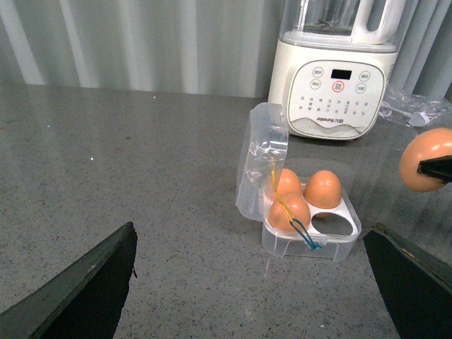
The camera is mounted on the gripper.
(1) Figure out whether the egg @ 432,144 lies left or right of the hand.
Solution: right
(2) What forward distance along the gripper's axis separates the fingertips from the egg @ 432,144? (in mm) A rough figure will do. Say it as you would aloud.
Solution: one hundred sixty millimetres
